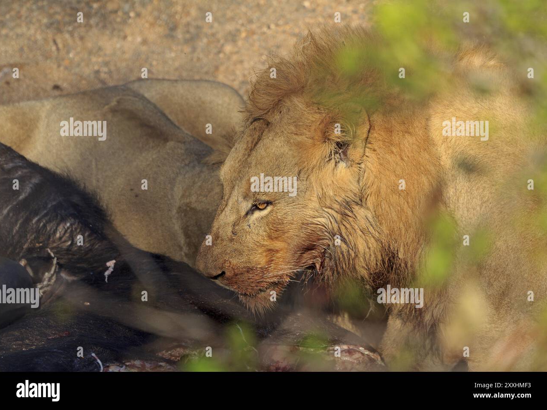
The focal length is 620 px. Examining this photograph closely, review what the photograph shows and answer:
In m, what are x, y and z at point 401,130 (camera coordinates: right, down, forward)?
(0.67, -0.39, 3.25)

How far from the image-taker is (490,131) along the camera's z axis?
3.29 metres

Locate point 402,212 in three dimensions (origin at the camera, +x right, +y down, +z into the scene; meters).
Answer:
(0.70, 0.04, 3.40)

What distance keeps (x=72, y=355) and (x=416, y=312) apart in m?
2.07

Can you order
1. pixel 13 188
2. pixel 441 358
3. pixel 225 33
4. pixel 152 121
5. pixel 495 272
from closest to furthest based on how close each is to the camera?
pixel 495 272 < pixel 441 358 < pixel 13 188 < pixel 152 121 < pixel 225 33

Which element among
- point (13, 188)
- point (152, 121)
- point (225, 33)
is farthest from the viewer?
point (225, 33)

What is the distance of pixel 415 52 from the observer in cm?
278

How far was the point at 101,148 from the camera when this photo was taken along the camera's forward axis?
6.00 meters

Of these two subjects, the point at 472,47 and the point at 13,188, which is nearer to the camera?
the point at 472,47

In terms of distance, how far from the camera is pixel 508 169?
10.6ft

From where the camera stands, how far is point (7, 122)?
624 centimetres

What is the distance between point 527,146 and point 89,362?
8.44 ft

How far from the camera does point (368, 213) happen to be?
3.41 meters

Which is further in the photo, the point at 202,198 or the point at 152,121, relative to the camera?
the point at 152,121

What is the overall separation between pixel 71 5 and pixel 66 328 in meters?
5.75

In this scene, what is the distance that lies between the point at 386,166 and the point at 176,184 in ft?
8.85

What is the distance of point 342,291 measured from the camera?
4.17 m

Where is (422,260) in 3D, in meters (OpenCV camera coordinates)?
(0.84, 0.32, 3.53)

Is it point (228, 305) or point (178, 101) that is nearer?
point (228, 305)

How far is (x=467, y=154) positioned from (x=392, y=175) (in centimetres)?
41

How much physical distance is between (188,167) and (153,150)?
547 millimetres

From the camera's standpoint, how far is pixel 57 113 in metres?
6.22

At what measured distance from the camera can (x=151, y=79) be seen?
283 inches
